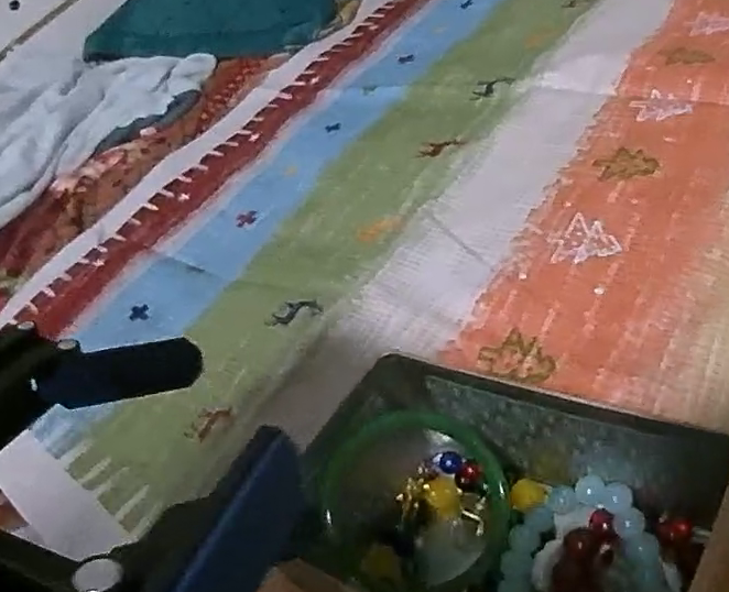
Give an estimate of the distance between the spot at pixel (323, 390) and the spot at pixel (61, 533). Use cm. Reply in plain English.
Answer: ~17.5 cm
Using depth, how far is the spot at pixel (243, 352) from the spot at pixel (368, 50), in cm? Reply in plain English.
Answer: About 40.7 cm, straight-line.
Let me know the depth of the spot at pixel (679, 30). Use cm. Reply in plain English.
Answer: Somewhere near 46.7 cm.
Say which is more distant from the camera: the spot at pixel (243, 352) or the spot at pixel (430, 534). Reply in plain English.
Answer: The farther one is the spot at pixel (243, 352).
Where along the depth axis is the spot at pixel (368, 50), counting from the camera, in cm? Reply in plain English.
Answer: I'd estimate 67.8 cm.
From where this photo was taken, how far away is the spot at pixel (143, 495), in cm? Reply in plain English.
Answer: Maybe 34.6 cm.
